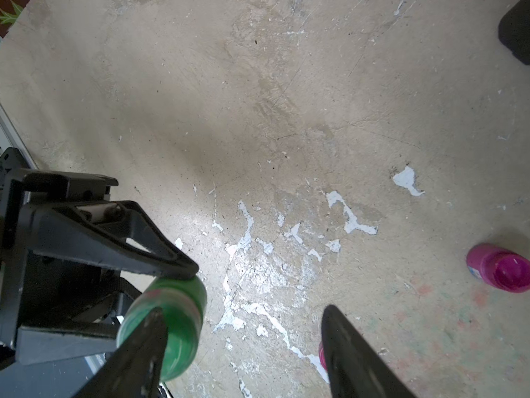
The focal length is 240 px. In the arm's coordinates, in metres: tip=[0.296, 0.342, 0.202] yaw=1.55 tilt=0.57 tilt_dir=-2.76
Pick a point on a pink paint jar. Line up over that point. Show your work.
Pink paint jar: at (504, 269)
Where the gripper would land: (283, 239)
Gap right in the image ≈ 0.193 m
Gap up in the image ≈ -0.012 m
Image right, in the arm's axes = (cos(yaw), sin(yaw)) = (cos(1.55), sin(1.55)) = (0.021, 1.000)
Image up, in the arm's axes = (-sin(yaw), cos(yaw)) = (-1.000, 0.021)
Move = gap right × image right + gap up × image up = 0.193 × (0.021, 1.000) + (-0.012) × (-1.000, 0.021) = (0.016, 0.193) m
Goal = tip + move = (0.296, 0.342) + (0.016, 0.193) = (0.312, 0.535) m
Distance to move = √(0.016² + 0.193²) = 0.194 m
Lined up before the move (within 0.02 m)? 0.194 ≥ 0.02, so no
